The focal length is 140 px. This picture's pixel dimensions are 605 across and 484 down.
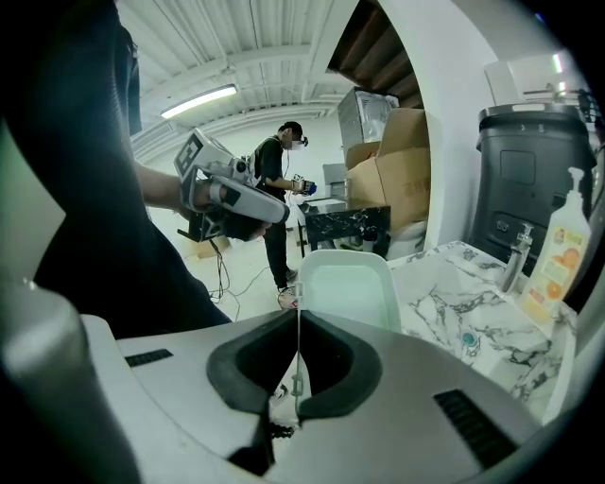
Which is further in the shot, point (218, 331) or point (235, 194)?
point (235, 194)

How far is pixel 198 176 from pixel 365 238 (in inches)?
55.96

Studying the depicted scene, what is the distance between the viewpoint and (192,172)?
0.149m

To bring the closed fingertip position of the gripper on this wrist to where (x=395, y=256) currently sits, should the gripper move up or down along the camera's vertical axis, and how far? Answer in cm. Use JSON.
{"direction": "down", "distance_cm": 9.9}

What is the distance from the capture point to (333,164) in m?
2.843

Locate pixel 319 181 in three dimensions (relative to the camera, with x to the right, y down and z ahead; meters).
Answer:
(0.382, -1.278, 3.062)

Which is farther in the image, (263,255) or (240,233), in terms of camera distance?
(263,255)

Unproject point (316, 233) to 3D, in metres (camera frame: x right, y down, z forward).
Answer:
(0.074, -0.027, 0.741)

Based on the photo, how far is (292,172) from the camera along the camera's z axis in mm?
3001

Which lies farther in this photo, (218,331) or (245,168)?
(245,168)

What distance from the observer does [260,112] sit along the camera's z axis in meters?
2.430

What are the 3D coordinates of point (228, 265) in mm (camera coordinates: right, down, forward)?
(-1221, 433, 2206)

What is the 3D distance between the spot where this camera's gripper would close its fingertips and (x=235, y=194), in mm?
138

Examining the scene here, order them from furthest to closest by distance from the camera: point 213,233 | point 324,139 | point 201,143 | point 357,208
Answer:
point 324,139
point 357,208
point 213,233
point 201,143

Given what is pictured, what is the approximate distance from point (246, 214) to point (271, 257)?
121.5 cm

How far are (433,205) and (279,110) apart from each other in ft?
11.123

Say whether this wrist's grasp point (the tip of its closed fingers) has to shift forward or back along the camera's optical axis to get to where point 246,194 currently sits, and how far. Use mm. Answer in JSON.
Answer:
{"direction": "forward", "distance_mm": 50}

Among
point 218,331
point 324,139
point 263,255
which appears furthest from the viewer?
point 324,139

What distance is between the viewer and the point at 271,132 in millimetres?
2841

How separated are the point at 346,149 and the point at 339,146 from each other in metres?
1.639

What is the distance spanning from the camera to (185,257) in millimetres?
2557

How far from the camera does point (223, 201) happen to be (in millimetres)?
164

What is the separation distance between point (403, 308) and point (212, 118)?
419.1 cm

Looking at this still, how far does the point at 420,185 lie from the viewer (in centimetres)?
72.5

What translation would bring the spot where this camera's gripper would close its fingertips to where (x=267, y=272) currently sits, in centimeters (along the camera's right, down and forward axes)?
(-45.4, 40.4, 178.3)

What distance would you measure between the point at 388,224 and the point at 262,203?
83.5 cm

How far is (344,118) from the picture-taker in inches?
54.45
